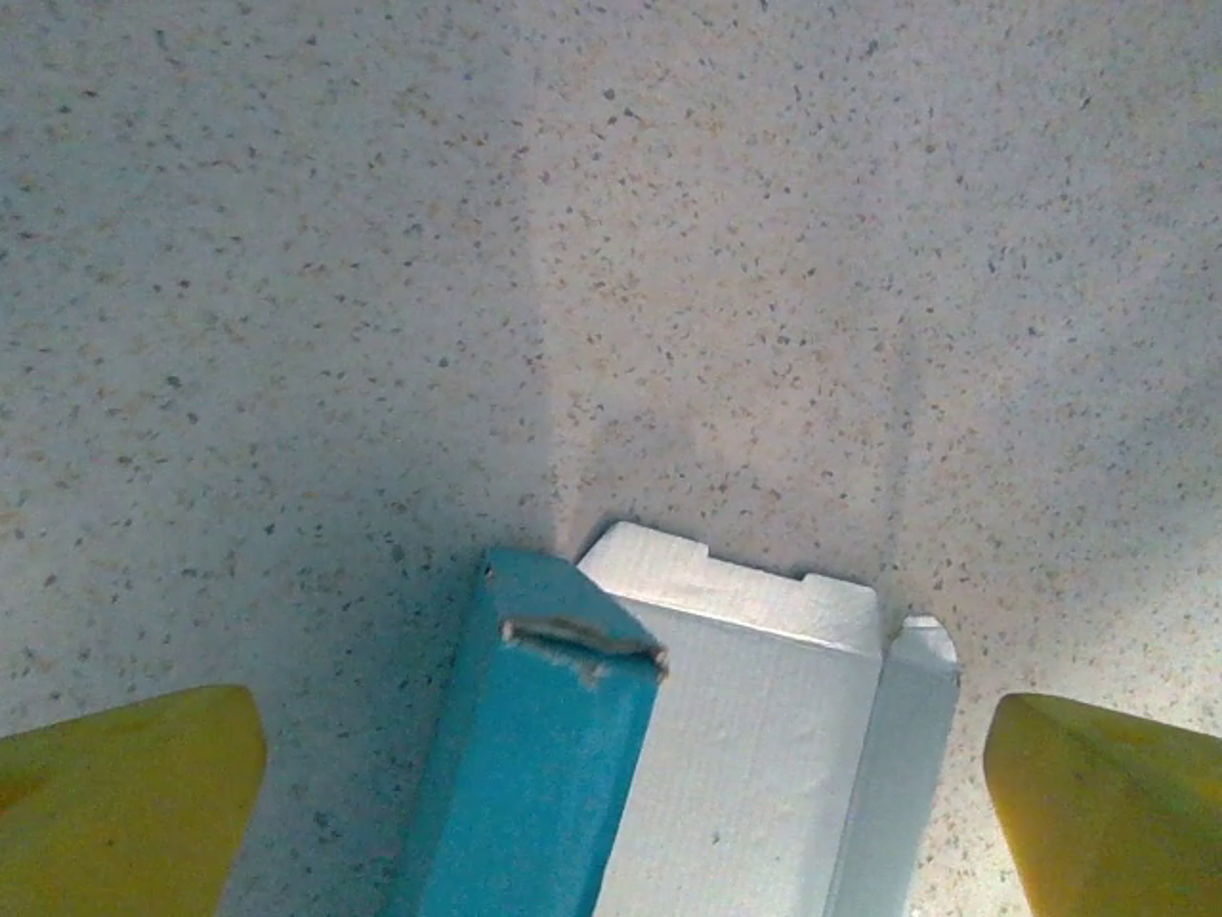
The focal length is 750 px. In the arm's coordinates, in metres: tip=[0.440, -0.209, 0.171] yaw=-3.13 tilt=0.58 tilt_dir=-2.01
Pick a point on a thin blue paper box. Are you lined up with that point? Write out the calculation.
Thin blue paper box: pixel (558, 669)
Spot straight below the gripper: (581, 685)
Error right in the picture ≈ -0.004 m
Error up in the picture ≈ 0.002 m
Picture right, in the arm's axes = (cos(yaw), sin(yaw)) = (cos(-3.13), sin(-3.13)) = (-1.000, -0.012)
Picture up, in the arm's axes = (-sin(yaw), cos(yaw)) = (0.012, -1.000)
Move = error right · picture right + error up · picture up = -0.004 · (-1.000, -0.012) + 0.002 · (0.012, -1.000) = (0.004, -0.002) m
New position = tip + move = (0.440, -0.209) + (0.004, -0.002) = (0.444, -0.211) m
Distance to move = √(0.004² + (-0.002)²) = 0.004 m
Lined up (within 0.02 m)? 0.004 < 0.02, so yes
